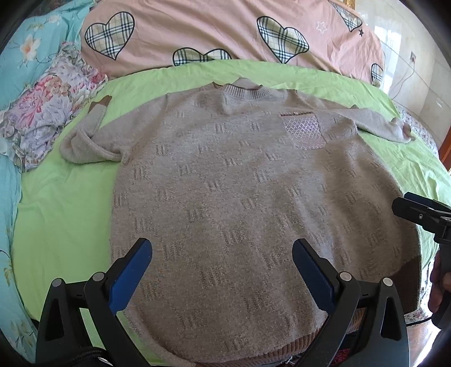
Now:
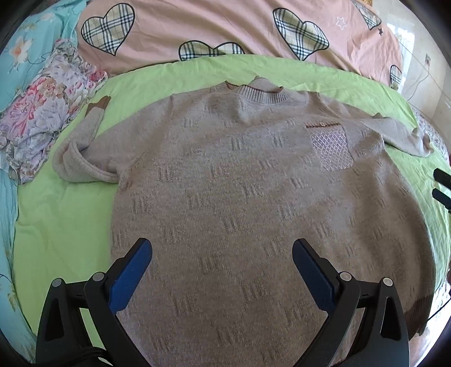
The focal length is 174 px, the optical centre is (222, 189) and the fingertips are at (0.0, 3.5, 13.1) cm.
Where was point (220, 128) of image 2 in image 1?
[207, 118]
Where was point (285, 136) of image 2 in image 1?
[261, 123]
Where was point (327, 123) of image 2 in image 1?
[301, 112]
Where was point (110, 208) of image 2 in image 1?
[113, 179]
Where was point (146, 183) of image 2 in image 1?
[146, 156]
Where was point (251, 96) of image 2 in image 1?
[233, 93]
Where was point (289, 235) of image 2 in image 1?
[264, 194]
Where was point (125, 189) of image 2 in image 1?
[126, 163]
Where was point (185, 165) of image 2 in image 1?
[177, 143]
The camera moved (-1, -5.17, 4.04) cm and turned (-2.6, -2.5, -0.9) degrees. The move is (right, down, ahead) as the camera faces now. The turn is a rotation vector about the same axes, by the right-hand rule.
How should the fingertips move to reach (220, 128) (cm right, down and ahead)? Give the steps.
In image 1: (207, 118)
Lens distortion: too large to triangulate
Depth by eye ≈ 26.1 cm
Right of the camera ≈ -0.3 cm
Down from the camera ≈ -9.5 cm
From the fingertips = (right, down, depth) - fingertips = (-0.3, -9.5, 26.1) - (0.0, 3.5, 13.1) = (-0.3, -13.0, 13.0) cm
Between the fingers? no
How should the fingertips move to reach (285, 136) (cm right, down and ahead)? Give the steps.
In image 1: (261, 123)
Lens distortion: too large to triangulate
Depth by eye ≈ 24.3 cm
Right of the camera ≈ 9.5 cm
Down from the camera ≈ -8.0 cm
From the fingertips = (right, down, depth) - fingertips = (9.5, -8.0, 24.3) - (0.0, 3.5, 13.1) = (9.5, -11.5, 11.2) cm
Between the fingers? no
